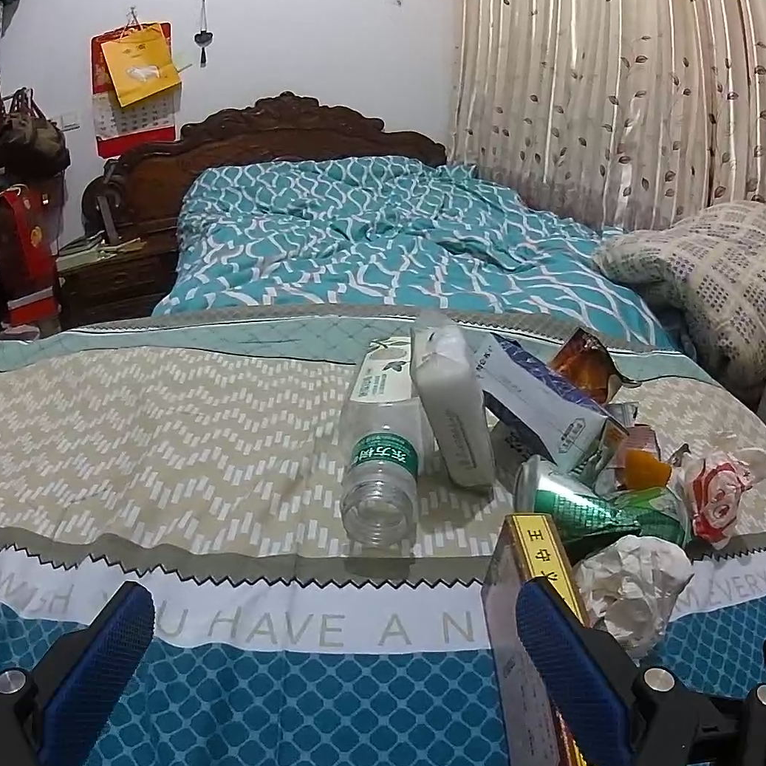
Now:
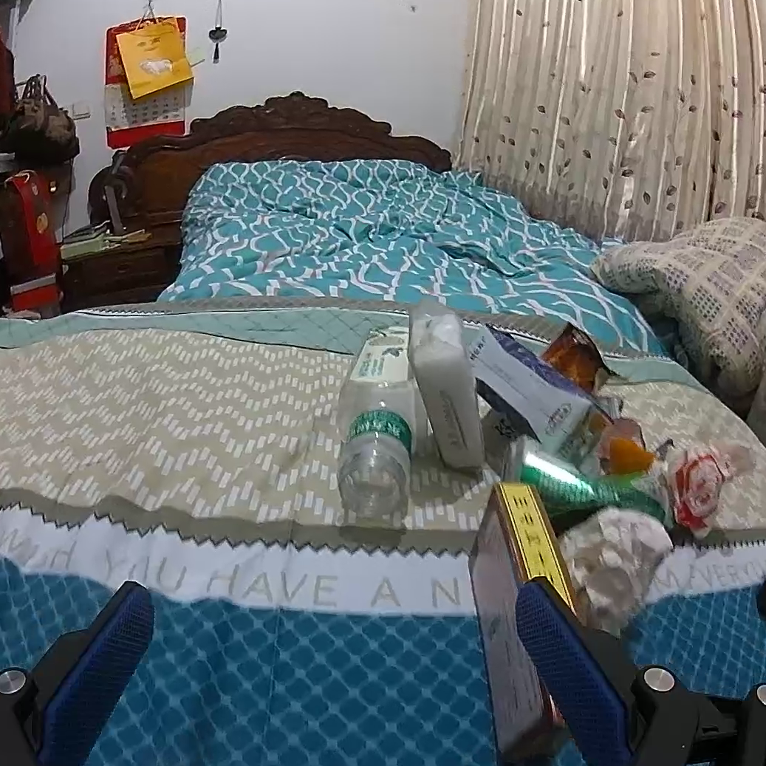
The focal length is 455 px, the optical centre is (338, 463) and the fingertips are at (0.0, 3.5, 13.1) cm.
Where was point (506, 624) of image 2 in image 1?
[521, 662]
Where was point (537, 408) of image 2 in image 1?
[548, 423]
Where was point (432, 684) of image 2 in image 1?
[445, 726]
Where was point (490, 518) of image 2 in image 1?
[504, 548]
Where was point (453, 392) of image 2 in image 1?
[460, 411]
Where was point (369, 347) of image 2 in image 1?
[370, 362]
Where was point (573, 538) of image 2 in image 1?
[590, 567]
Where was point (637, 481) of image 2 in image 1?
[655, 501]
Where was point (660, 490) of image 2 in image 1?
[679, 504]
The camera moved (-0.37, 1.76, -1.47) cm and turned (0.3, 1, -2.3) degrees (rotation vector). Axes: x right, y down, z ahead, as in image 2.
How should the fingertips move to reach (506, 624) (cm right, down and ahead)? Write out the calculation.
Match in image 1: (521, 662)
Lens distortion: too large to triangulate
Estimated depth: about 17.7 cm
Right of the camera: about 7.2 cm
Down from the camera: about 6.9 cm
From the fingertips = (right, down, depth) - fingertips = (7.2, 6.9, 17.7) - (0.0, 3.5, 13.1) = (7.2, 3.4, 4.6) cm
Would closing now pinch that exact spot? no
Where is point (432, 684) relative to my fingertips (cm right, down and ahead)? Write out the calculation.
Match in image 1: (445, 726)
Lens distortion: too large to triangulate
Estimated depth: about 18.7 cm
Right of the camera: about 4.3 cm
Down from the camera: about 10.1 cm
From the fingertips = (right, down, depth) - fingertips = (4.3, 10.1, 18.7) - (0.0, 3.5, 13.1) = (4.3, 6.6, 5.6) cm
Would closing now pinch that exact spot? no
